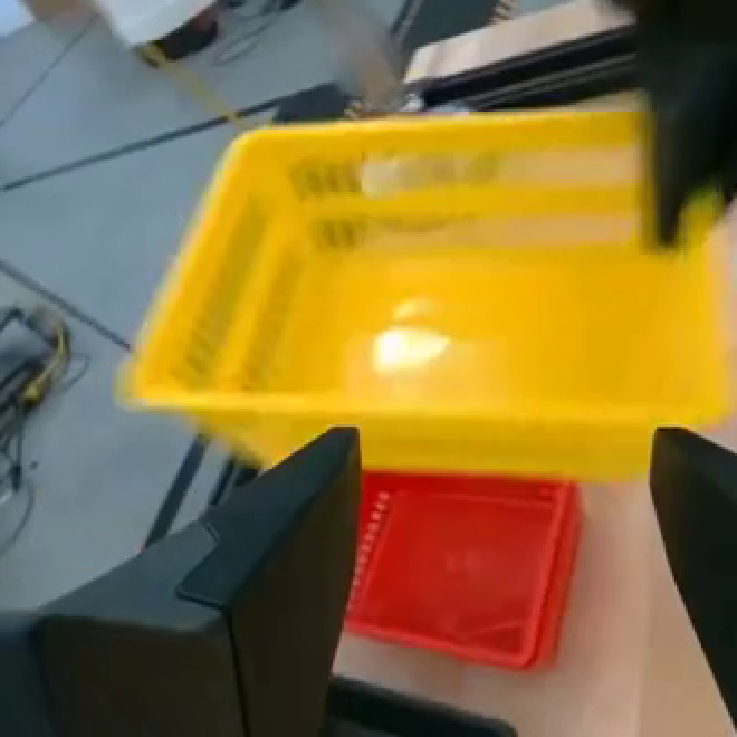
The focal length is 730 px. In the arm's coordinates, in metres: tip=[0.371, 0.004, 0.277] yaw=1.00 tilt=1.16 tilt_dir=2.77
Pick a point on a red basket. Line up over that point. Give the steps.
Red basket: pixel (465, 537)
Spot straight below the gripper: below the image
Offset right in the image ≈ -0.118 m
Offset up in the image ≈ 0.152 m
Image right, in the arm's axes = (cos(yaw), sin(yaw)) = (cos(1.00), sin(1.00)) = (0.540, 0.841)
Image up, in the arm's axes = (-sin(yaw), cos(yaw)) = (-0.841, 0.540)
Move = offset right * image right + offset up * image up = -0.118 * (0.540, 0.841) + 0.152 * (-0.841, 0.540) = (-0.192, -0.017) m
Goal = tip + move = (0.371, 0.004) + (-0.192, -0.017) = (0.179, -0.013) m
Length of the move = sqrt((-0.192)^2 + (-0.017)^2) = 0.193 m
Lined up to begin with (within 0.02 m)? 0.193 >= 0.02, so no
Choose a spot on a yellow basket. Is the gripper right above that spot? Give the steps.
Yellow basket: pixel (420, 293)
Spot straight below the gripper: below the image
Offset right in the image ≈ -0.054 m
Offset up in the image ≈ 0.142 m
Image right, in the arm's axes = (cos(yaw), sin(yaw)) = (cos(1.00), sin(1.00)) = (0.540, 0.841)
Image up, in the arm's axes = (-sin(yaw), cos(yaw)) = (-0.841, 0.540)
Move = offset right * image right + offset up * image up = -0.054 * (0.540, 0.841) + 0.142 * (-0.841, 0.540) = (-0.149, 0.031) m
Goal = tip + move = (0.371, 0.004) + (-0.149, 0.031) = (0.222, 0.035) m
Length of the move = sqrt((-0.149)^2 + 0.031^2) = 0.152 m
Lined up (within 0.02 m)? 0.152 >= 0.02, so no
